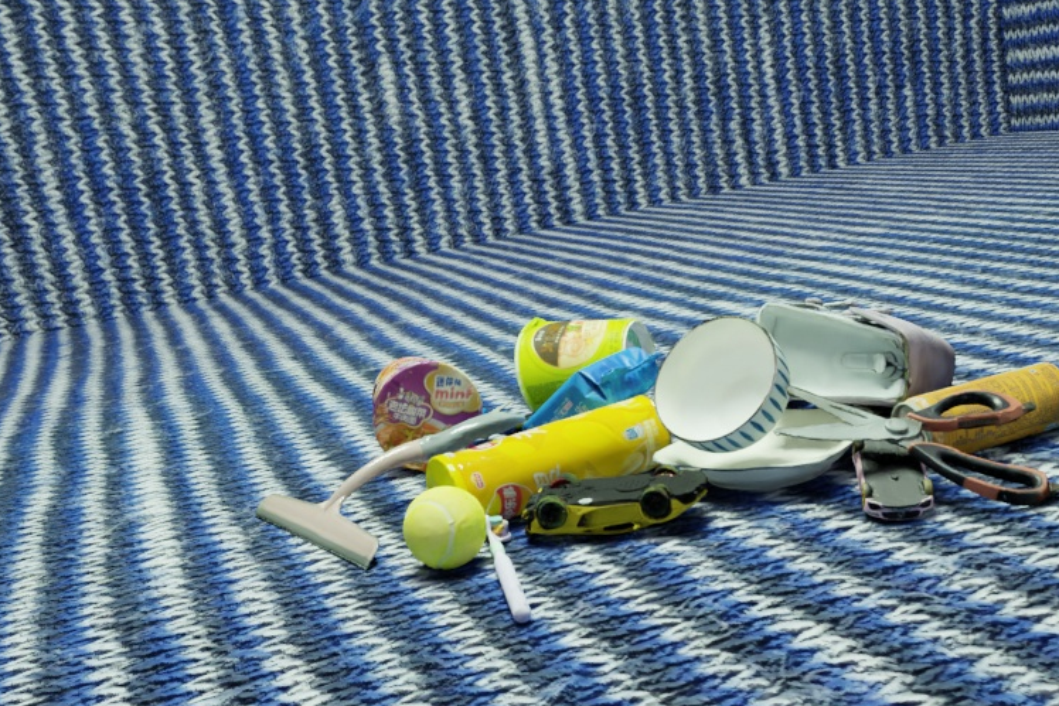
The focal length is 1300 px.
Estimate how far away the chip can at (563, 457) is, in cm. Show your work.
Opposite edges: (429, 488), (659, 419)
True size across the view ≈ 21.0 cm
Apparent size = √((659 − 429)² + (488 − 419)²) = 240 px
Depth = focal length × true size ÷ apparent size = 1300 × 21.0 ÷ 240 = 113.8 cm
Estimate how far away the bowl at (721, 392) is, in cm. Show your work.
Opposite edges: (655, 383), (789, 383)
True size across the view ≈ 11.3 cm
Apparent size = 789 − 655 = 134 px
Depth = focal length × true size ÷ apparent size = 1300 × 11.3 ÷ 134 = 109.6 cm
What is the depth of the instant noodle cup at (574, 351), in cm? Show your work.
Opposite edges: (518, 382), (642, 320)
True size across the view ≈ 14.7 cm
Apparent size = √((642 − 518)² + (382 − 320)²) = 139 px
Depth = focal length × true size ÷ apparent size = 1300 × 14.7 ÷ 139 = 137.5 cm
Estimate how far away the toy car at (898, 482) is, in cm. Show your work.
Opposite edges: (858, 481), (932, 482)
True size across the view ≈ 5.8 cm
Apparent size = √((932 − 858)² + (482 − 481)²) = 74 px
Depth = focal length × true size ÷ apparent size = 1300 × 5.8 ÷ 74 = 101.9 cm
